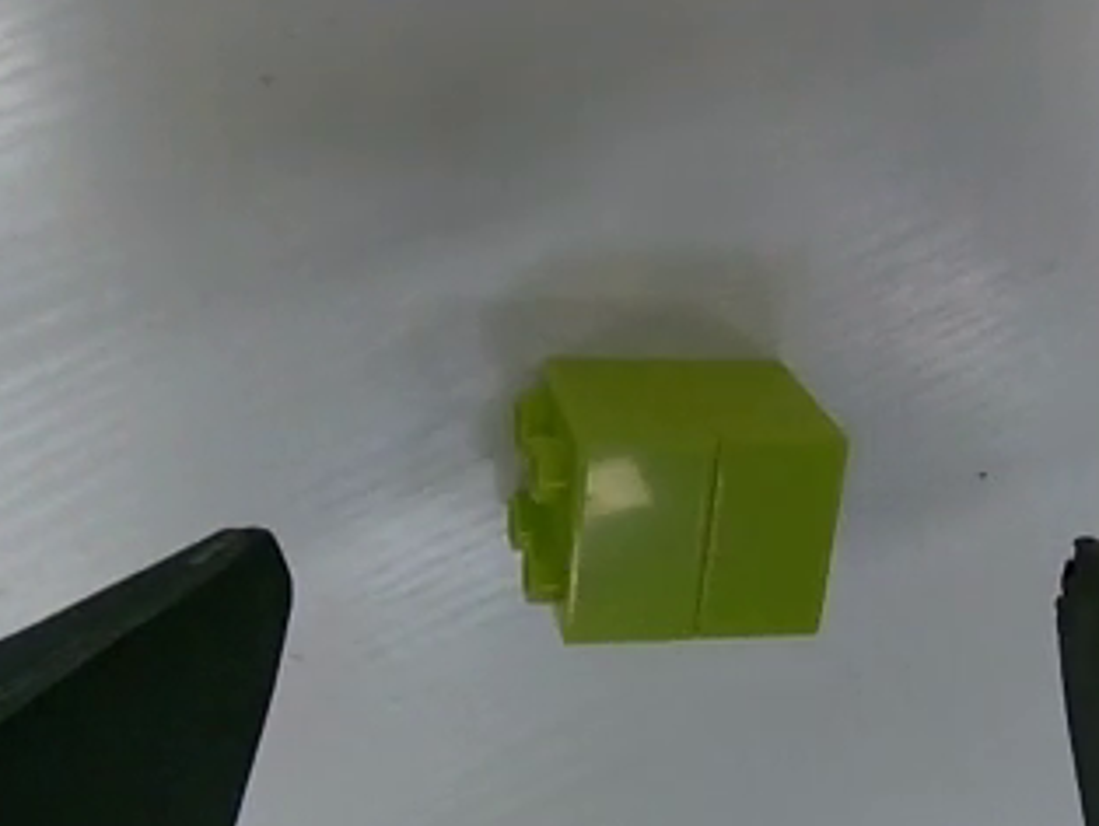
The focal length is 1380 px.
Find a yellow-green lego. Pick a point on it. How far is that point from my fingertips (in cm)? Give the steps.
Where the fingertips would meet: pixel (647, 569), depth: about 14.9 cm
Yellow-green lego: pixel (677, 498), depth: about 18.7 cm
Ahead = object depth - fingertip depth = 18.7 - 14.9 = 3.8 cm
Right of the fingertips: about 0.2 cm
Down from the fingertips: about -0.5 cm
Total distance = sqrt(ahead^2 + right^2 + down^2) = sqrt(3.8^2 + 0.2^2 + (-0.5)^2) = 3.8 cm
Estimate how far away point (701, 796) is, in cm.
24.8
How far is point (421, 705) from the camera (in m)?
0.23
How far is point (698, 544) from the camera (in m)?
0.19
